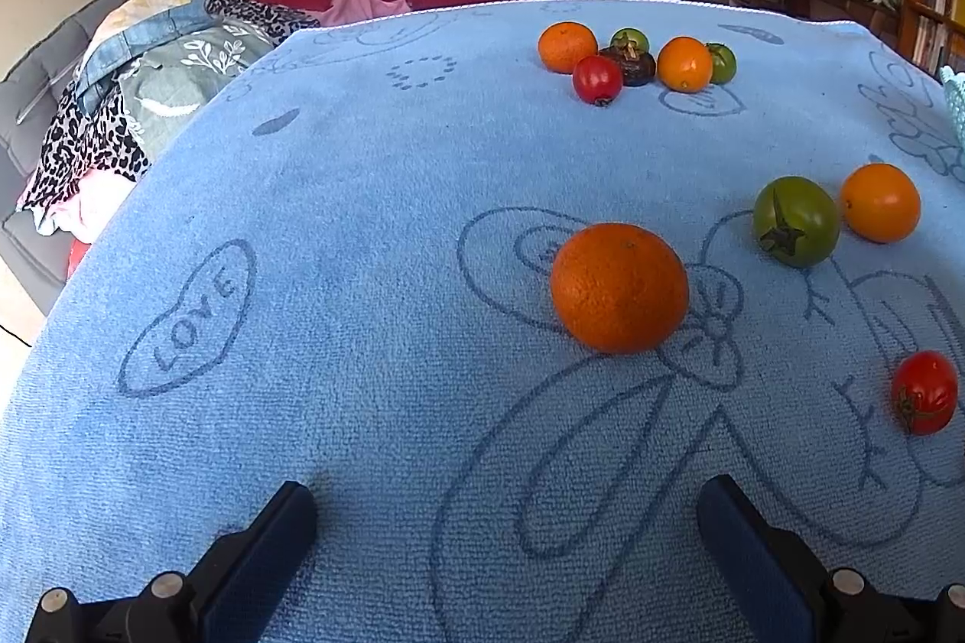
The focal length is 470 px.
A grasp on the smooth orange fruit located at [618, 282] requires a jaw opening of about 4 cm.
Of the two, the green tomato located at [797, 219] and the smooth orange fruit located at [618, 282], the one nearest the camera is the smooth orange fruit.
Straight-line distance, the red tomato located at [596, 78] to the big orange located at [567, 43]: 6 cm.
